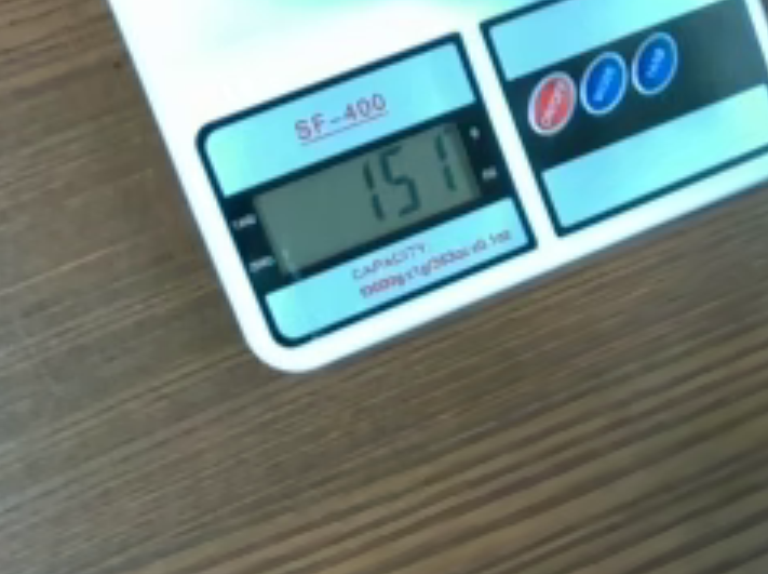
Is the width of the display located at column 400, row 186 smaller than 3 centimeters? (Y/N)
Answer:
Y
The location of the display located at column 400, row 186: how do I move the scale located at column 458, row 108 there, using the camera's left/right, up/down and forward/back? I need it in cm.
Answer:
1.4 centimeters to the left, 1.9 centimeters down, 0.2 centimeters back
